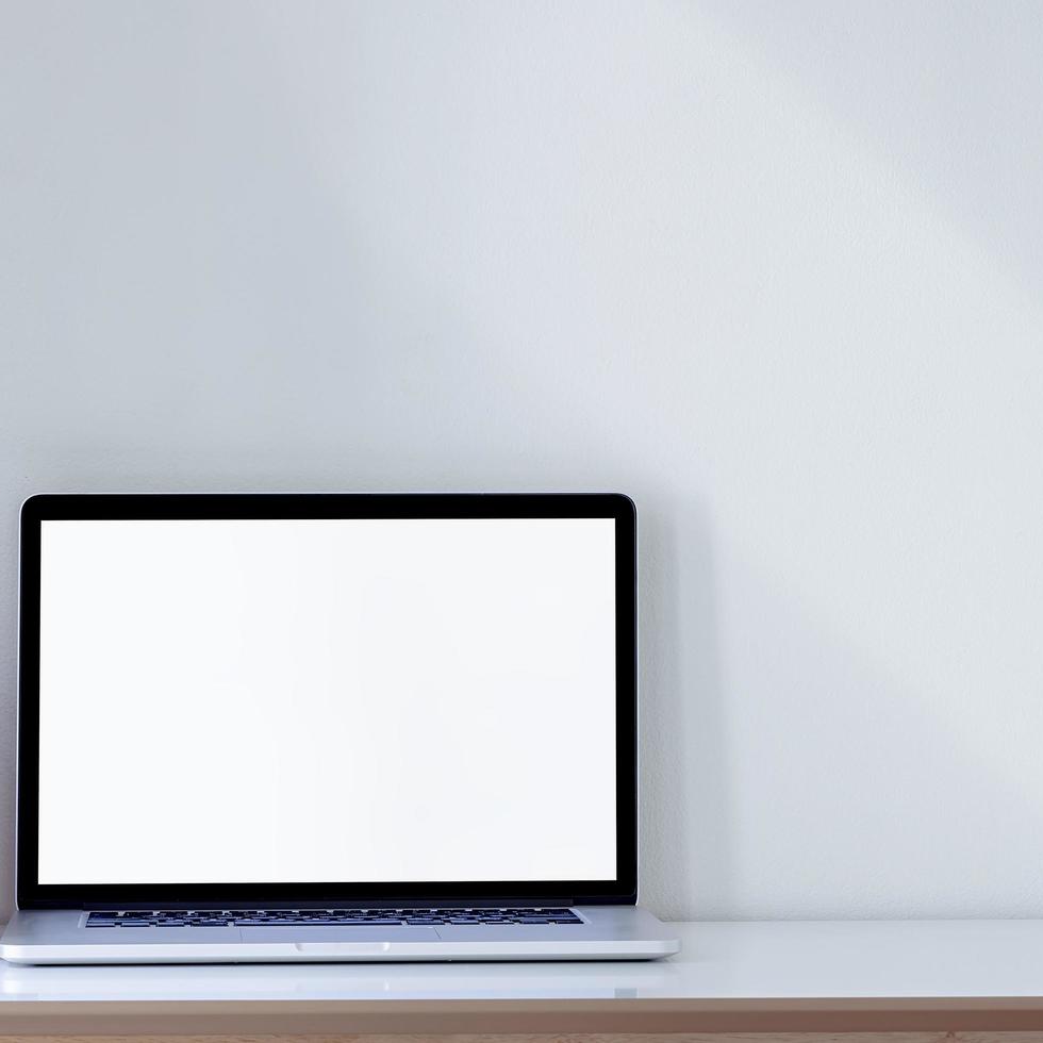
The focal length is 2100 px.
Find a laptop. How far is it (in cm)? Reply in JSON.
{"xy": [329, 728], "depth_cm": 124.3}
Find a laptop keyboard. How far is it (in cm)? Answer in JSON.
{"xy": [323, 916], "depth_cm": 121.7}
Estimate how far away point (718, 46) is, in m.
1.308
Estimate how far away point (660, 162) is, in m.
1.304
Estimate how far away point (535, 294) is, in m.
1.297
